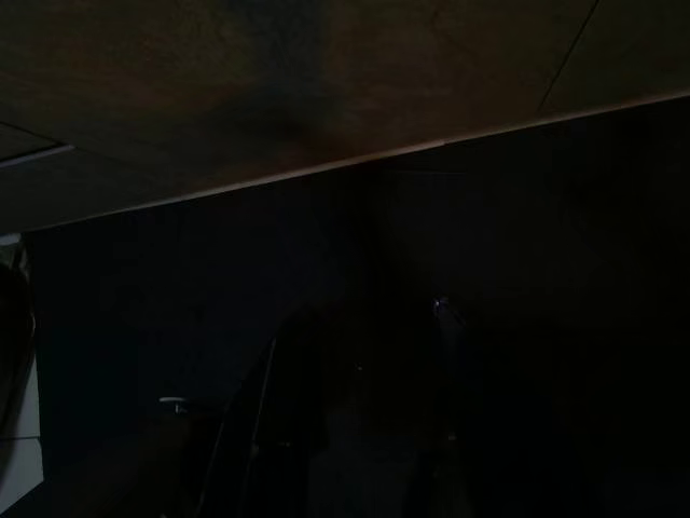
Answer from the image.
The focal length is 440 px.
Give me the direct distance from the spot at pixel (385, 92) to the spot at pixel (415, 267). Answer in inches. Around 13.6 inches
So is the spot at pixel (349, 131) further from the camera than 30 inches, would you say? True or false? False
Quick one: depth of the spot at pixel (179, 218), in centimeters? Around 84.1 centimeters
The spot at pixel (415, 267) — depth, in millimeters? Around 721 millimeters
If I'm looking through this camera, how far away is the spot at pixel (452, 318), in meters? Around 0.101 meters
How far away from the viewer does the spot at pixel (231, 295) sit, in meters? Around 0.808 meters
